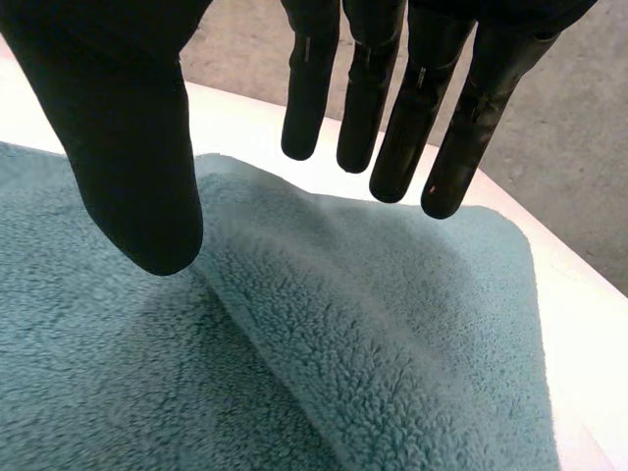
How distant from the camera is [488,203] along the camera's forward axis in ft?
1.345

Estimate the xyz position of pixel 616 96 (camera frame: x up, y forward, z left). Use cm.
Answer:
(20.6, 58.2, -46.6)

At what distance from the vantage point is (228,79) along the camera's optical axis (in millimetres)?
584

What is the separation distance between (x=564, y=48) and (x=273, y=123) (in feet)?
1.428

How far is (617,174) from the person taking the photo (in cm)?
63.9

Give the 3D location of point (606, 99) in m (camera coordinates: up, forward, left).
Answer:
(0.203, 0.584, -0.452)

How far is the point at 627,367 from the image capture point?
0.665 ft

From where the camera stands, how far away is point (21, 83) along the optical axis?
0.425 meters

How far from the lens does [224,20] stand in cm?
54.8

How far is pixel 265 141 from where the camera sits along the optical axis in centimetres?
45.8

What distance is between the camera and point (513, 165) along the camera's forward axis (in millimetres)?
636

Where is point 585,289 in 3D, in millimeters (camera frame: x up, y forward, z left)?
(-42, 278, -200)

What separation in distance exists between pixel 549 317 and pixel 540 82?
19.33 inches

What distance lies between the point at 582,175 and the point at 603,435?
61.9cm

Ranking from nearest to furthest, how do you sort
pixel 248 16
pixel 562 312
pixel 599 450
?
1. pixel 599 450
2. pixel 562 312
3. pixel 248 16

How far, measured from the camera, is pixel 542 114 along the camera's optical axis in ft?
1.956

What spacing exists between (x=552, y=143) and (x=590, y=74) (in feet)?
0.353

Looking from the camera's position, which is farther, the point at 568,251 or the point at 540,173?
the point at 540,173

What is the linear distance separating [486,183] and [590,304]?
0.849 feet

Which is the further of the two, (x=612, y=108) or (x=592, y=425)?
(x=612, y=108)

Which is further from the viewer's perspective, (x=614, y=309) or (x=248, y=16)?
(x=248, y=16)

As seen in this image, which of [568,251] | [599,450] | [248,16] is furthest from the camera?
[248,16]

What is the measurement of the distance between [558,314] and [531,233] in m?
0.150
